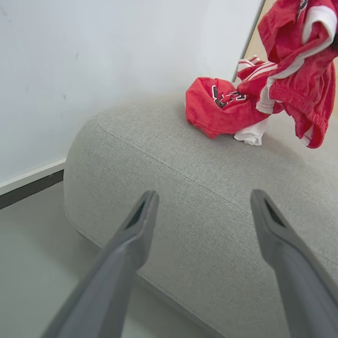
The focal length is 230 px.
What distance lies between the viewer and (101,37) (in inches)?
23.93

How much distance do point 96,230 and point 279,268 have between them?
41.0 cm

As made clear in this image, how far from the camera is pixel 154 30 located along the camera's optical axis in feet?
2.436

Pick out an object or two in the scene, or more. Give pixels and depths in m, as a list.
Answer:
- big grey seat (204, 164): 0.343 m

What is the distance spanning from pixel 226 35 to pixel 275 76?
3.296 feet

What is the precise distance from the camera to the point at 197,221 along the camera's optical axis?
31.8 centimetres

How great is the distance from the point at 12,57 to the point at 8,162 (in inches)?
9.15

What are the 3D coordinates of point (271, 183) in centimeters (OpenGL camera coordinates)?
(15.4, -2.1, -32.9)

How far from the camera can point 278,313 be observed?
0.280 m

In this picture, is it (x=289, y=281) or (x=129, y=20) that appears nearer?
(x=289, y=281)

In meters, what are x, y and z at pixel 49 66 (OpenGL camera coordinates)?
(-0.260, 0.225, -0.540)

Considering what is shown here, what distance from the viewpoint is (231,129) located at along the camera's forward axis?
1.204ft

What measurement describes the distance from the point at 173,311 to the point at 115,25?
71.0cm

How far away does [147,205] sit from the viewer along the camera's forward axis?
0.095 metres

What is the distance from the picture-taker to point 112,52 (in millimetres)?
658

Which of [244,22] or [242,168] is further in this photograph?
[244,22]

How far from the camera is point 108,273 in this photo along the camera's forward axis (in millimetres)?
68

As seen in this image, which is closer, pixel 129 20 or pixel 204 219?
pixel 204 219
